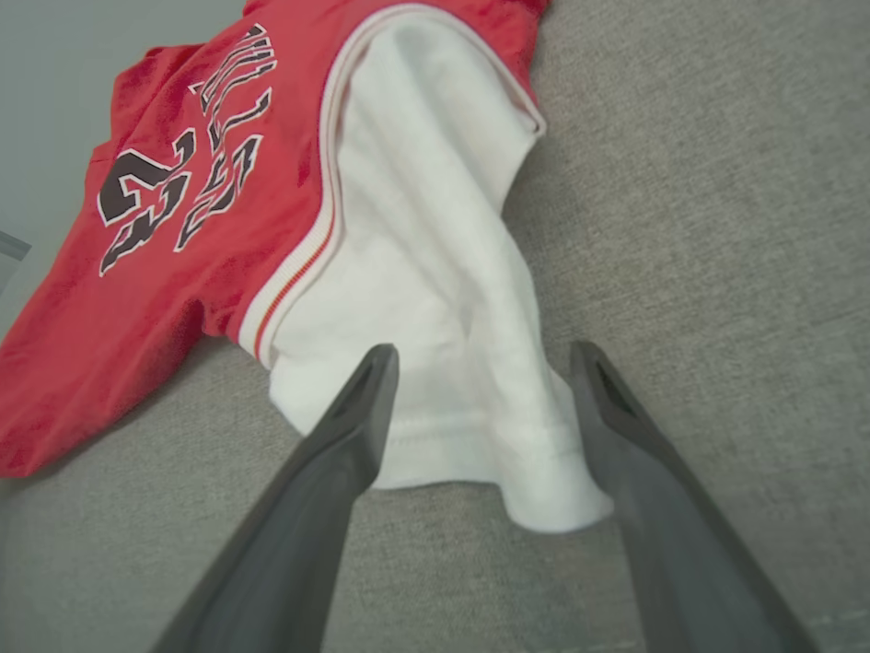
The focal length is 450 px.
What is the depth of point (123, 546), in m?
0.195
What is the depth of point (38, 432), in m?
0.232
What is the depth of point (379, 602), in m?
0.128
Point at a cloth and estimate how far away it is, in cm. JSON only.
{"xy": [423, 285], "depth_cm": 11.8}
